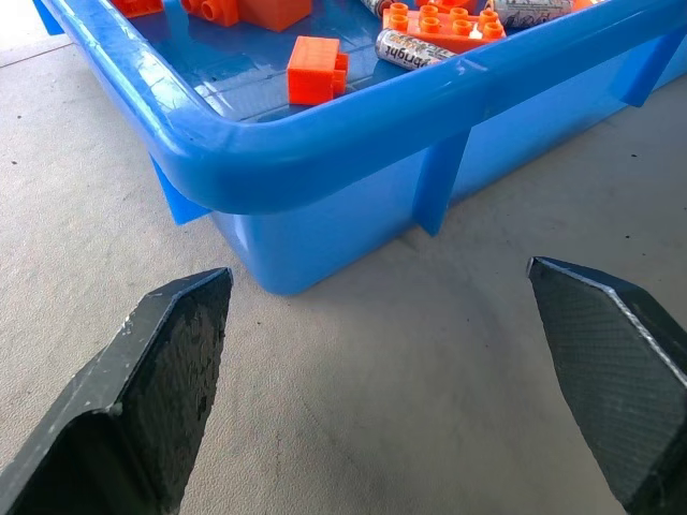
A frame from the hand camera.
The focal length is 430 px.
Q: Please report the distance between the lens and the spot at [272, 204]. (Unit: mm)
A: Looks like 71 millimetres.
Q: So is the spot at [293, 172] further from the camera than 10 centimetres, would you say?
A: no
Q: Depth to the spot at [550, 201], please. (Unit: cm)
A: Close to 15.2 centimetres.
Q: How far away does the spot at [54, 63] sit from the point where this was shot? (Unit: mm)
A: Approximately 223 millimetres.
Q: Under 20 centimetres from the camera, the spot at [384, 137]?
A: yes
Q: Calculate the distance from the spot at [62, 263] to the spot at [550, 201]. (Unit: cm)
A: Best guess: 16.7 centimetres.
